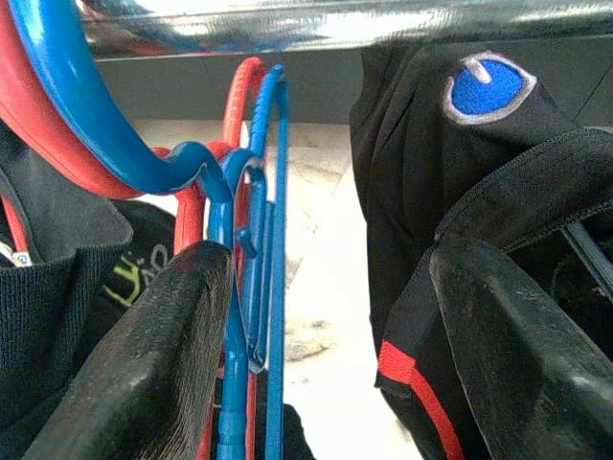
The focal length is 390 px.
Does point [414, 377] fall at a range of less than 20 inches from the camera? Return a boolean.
True
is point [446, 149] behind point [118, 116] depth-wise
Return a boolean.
True
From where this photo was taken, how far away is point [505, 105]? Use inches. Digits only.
5.6
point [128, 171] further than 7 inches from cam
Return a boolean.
False
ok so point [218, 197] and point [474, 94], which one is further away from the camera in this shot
point [474, 94]
